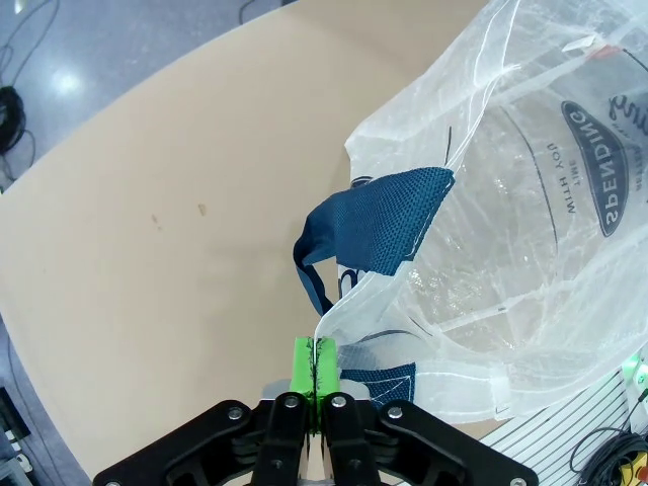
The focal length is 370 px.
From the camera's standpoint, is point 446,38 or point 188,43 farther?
point 188,43

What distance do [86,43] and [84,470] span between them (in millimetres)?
1722

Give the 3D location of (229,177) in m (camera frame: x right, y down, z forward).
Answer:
(-0.104, -0.078, 0.390)

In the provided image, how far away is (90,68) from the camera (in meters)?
1.254

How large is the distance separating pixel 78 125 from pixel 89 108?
84mm

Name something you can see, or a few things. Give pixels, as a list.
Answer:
- navy handle (380, 217)

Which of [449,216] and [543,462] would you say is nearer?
[449,216]

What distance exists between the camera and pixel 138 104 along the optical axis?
39.0cm

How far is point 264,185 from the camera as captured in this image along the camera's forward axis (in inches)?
15.36

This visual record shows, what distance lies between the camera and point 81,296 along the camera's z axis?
0.390 meters

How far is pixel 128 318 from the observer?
1.282 ft

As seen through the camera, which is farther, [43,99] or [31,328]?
[43,99]

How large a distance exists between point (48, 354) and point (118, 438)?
0.151 metres

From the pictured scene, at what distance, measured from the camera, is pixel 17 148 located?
125.4cm

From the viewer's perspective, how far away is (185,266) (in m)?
0.391

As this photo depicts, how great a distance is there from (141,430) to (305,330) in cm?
26.0

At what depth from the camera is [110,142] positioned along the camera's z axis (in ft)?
1.279

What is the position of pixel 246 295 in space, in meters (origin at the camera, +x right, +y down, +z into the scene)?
(-0.084, 0.051, 0.391)
